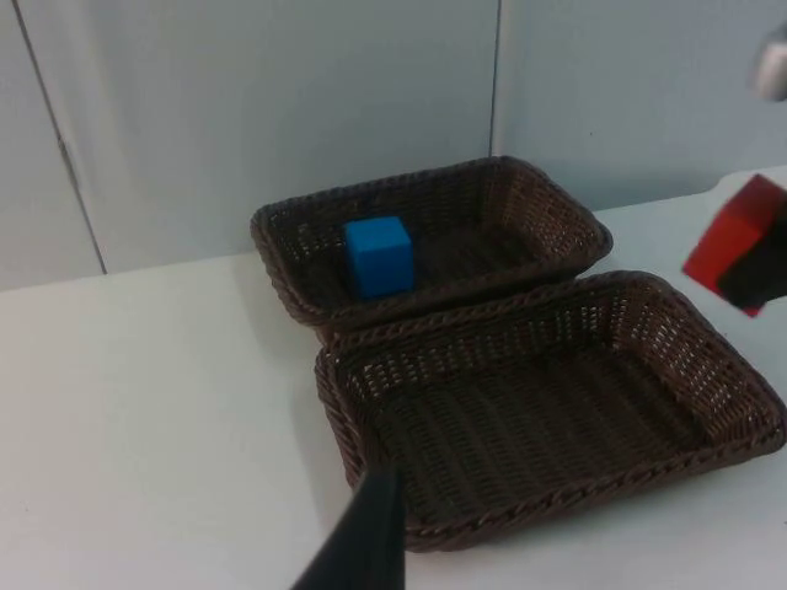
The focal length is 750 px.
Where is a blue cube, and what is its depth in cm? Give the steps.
Location: (379, 257)
Edges: (348, 262), (413, 253)
Size in pixels = sqrt((413 - 348)^2 + (262 - 253)^2) = 66 px
Actual size ≈ 5.7 cm
Depth = focal length * actual size / size in pixels = 750 * 5.7 / 66 = 64.8 cm
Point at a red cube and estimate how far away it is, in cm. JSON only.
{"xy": [731, 241], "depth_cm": 40.7}
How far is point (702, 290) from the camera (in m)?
0.707
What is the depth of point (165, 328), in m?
0.680
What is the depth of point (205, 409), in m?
0.602
